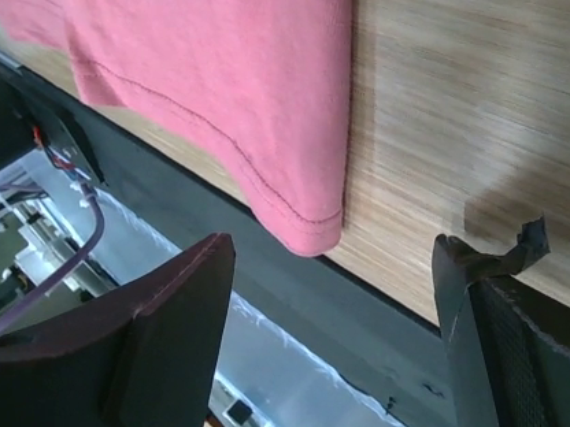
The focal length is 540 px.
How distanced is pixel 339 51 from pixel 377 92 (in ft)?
0.047

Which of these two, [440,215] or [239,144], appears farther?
[239,144]

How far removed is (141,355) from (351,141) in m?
0.092

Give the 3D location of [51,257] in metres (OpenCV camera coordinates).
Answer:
(-0.552, 0.104, 1.341)

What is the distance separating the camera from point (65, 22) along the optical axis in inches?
8.72

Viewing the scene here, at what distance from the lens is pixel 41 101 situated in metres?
0.385

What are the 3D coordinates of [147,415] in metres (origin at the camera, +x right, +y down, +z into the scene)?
(-0.022, 0.032, 0.090)

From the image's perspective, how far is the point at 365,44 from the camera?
12.4 cm

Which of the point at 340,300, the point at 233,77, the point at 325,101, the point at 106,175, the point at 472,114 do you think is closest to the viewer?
the point at 472,114

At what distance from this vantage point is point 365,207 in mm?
176

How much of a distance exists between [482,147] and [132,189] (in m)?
0.311

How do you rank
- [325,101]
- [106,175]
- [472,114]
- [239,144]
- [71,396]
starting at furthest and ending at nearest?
[106,175]
[239,144]
[325,101]
[472,114]
[71,396]

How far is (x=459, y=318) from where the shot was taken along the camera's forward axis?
117mm

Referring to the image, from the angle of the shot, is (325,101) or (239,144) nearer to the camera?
(325,101)

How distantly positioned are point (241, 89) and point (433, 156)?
0.230 feet

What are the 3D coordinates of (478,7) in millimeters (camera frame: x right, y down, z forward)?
(36, -38, 94)

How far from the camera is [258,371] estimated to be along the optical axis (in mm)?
507

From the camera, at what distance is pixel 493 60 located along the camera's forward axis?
10.0cm

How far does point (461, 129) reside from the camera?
0.119 m

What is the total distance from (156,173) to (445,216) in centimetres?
21.4

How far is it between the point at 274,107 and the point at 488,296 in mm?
85

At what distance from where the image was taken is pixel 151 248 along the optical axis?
476 millimetres

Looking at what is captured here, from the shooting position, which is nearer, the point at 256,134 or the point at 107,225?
the point at 256,134
